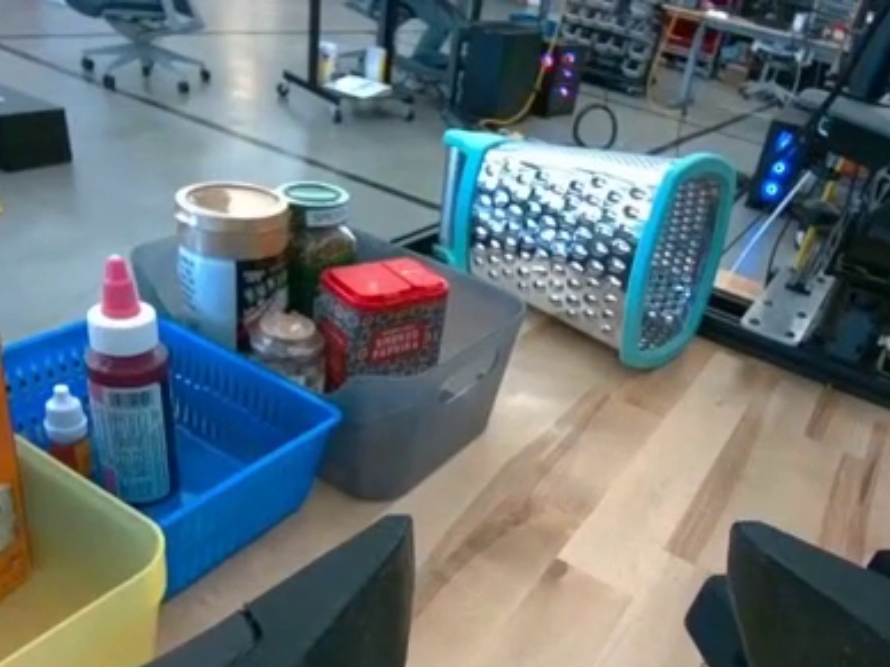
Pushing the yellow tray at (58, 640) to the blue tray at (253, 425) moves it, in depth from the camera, farther
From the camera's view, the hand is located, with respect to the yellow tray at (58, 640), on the right.
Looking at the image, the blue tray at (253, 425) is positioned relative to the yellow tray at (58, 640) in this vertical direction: up.
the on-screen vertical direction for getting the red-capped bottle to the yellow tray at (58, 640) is down
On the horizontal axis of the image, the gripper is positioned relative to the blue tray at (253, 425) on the right.
